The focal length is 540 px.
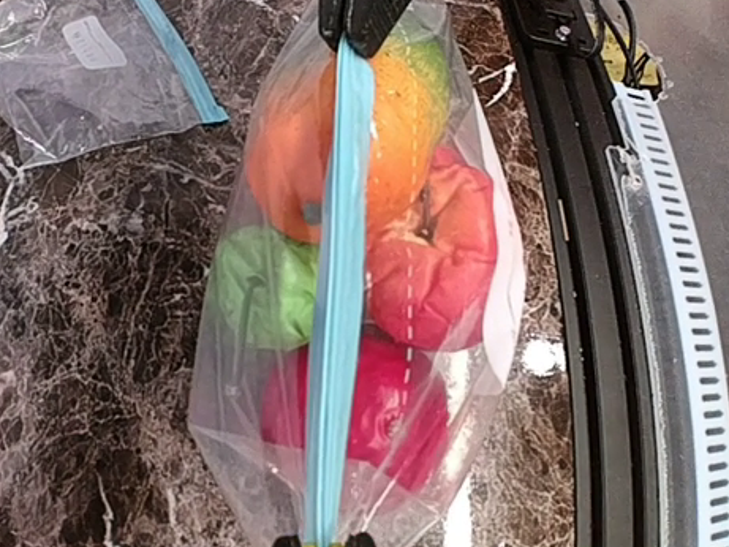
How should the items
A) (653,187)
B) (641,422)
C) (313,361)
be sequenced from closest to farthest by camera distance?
(313,361) → (641,422) → (653,187)

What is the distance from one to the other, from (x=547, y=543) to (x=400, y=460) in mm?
150

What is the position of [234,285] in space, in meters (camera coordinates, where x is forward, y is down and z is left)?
(0.146, 0.003, 0.035)

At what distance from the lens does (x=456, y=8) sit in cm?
39.6

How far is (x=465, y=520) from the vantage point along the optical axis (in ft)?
0.809

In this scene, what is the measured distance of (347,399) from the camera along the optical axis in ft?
0.319

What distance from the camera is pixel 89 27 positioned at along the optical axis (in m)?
0.324

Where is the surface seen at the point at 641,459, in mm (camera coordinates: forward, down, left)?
(272, 105, -160)

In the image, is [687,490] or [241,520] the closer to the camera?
[241,520]

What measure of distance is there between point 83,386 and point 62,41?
0.778ft

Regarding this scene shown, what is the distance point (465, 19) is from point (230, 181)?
234 millimetres

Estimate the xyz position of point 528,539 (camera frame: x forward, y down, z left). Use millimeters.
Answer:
(247, 135, -86)

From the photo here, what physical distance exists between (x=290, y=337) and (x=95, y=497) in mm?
162

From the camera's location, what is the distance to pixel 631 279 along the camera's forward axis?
1.035 feet

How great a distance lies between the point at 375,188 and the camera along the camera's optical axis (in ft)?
0.431

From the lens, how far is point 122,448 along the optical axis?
9.18 inches

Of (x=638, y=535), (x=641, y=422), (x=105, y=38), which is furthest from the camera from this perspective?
(x=105, y=38)

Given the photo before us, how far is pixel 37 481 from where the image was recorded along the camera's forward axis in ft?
0.714

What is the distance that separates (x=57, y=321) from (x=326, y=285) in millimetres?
213

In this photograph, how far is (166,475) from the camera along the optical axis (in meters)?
0.232

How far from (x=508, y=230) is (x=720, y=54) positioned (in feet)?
1.566

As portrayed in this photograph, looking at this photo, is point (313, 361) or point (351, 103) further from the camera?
point (351, 103)

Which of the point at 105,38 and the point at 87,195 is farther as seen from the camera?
the point at 105,38
